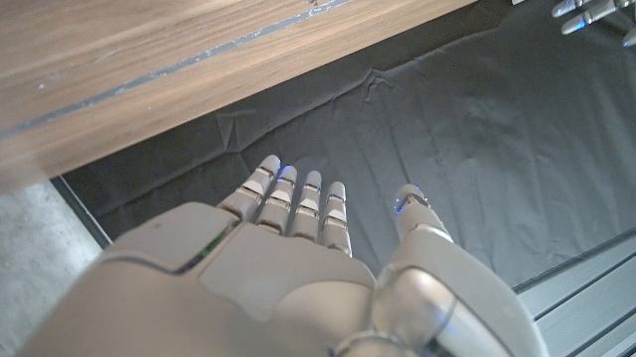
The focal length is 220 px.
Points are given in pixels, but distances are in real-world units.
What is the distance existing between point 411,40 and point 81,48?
64.6cm

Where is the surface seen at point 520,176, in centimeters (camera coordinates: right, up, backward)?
(61.5, 3.0, -68.4)

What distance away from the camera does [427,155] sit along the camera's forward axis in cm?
63.3

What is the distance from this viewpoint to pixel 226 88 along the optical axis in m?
0.429

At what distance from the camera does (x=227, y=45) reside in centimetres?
28.3

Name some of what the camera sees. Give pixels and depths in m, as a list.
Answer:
- dark cloth backdrop (448, 129): 0.631 m

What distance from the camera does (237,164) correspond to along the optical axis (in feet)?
1.860

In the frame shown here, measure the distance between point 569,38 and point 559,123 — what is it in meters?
0.229

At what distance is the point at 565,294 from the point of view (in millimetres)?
772

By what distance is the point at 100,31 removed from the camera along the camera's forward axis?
0.183 meters

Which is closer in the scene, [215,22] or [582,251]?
[215,22]

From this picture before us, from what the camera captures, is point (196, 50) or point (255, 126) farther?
point (255, 126)

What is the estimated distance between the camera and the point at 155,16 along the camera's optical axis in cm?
19.2

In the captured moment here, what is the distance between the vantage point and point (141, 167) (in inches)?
21.22

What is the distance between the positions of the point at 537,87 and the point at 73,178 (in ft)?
4.115

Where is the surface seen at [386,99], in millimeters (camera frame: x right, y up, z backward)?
(173, 216, -594)

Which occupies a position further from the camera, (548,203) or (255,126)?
(548,203)

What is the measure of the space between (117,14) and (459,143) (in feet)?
2.396
